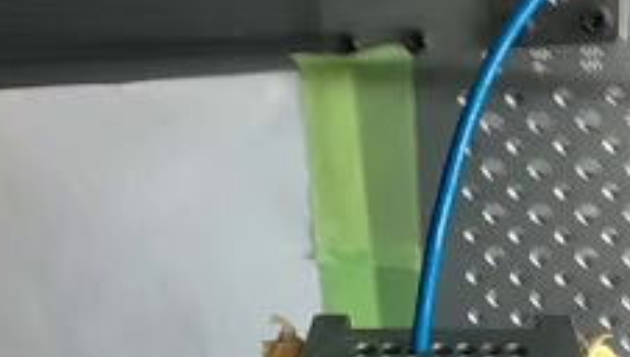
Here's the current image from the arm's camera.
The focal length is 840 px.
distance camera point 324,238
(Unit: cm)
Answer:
~39.1 centimeters
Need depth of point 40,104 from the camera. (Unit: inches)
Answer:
~16.8 inches
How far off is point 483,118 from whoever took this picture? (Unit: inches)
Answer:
~13.7 inches
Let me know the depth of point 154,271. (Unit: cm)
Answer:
~43.1 centimeters
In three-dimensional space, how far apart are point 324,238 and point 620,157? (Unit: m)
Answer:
~0.138 meters
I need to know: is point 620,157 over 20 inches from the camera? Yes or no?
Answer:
no
